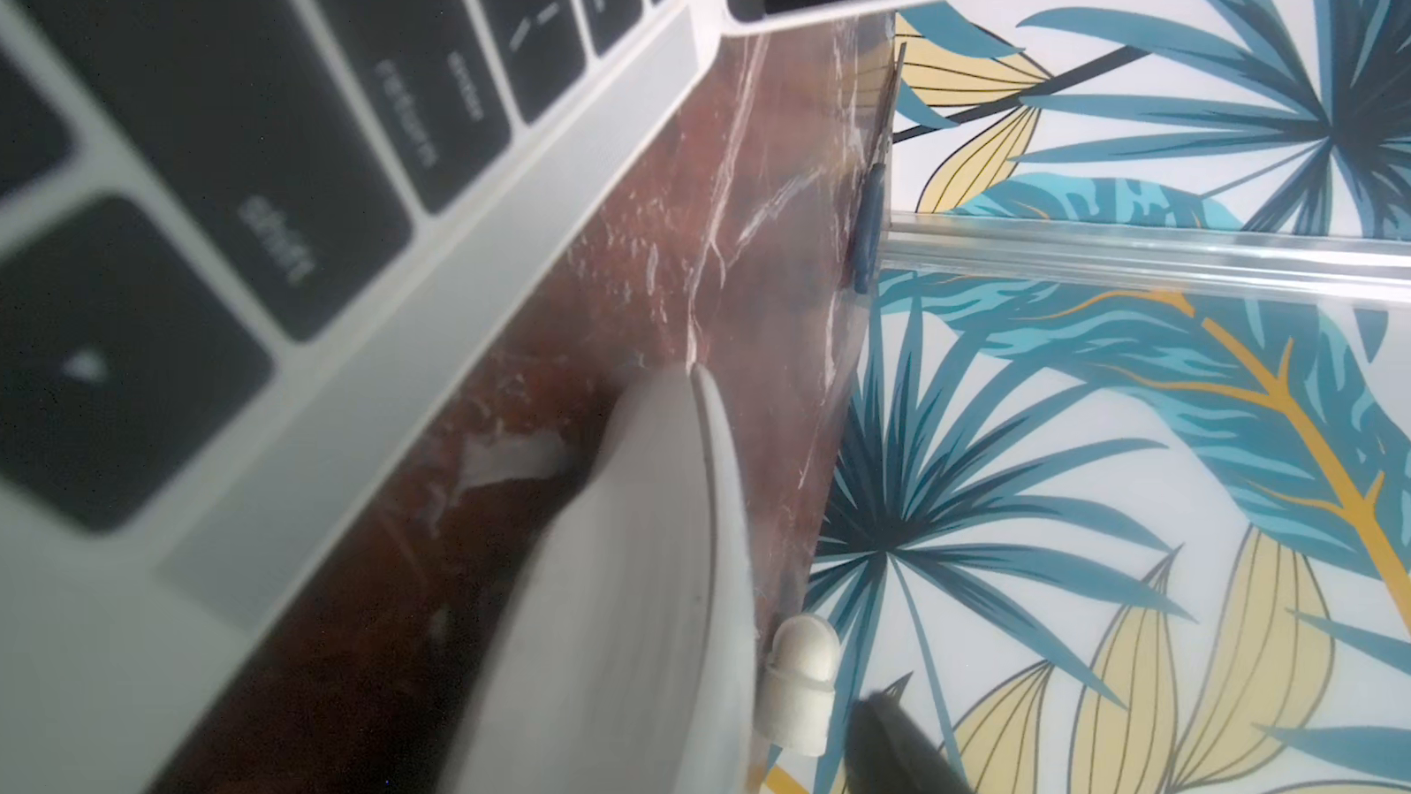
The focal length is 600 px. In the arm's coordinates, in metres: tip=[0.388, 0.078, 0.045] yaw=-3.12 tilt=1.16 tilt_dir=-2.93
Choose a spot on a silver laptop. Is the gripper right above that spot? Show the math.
Silver laptop: at (63, 687)
Spot straight below the gripper: (570, 683)
Offset right in the image ≈ -0.056 m
Offset up in the image ≈ 0.045 m
Image right, in the arm's axes = (cos(yaw), sin(yaw)) = (cos(-3.12), sin(-3.12)) = (-1.000, -0.022)
Image up, in the arm's axes = (-sin(yaw), cos(yaw)) = (0.022, -1.000)
Move = offset right * image right + offset up * image up = -0.056 * (-1.000, -0.022) + 0.045 * (0.022, -1.000) = (0.057, -0.044) m
Target = tip + move = (0.388, 0.078) + (0.057, -0.044) = (0.445, 0.034) m
Distance to move = sqrt(0.057^2 + (-0.044)^2) = 0.072 m
Lined up (within 0.02 m)? 0.072 >= 0.02, so no
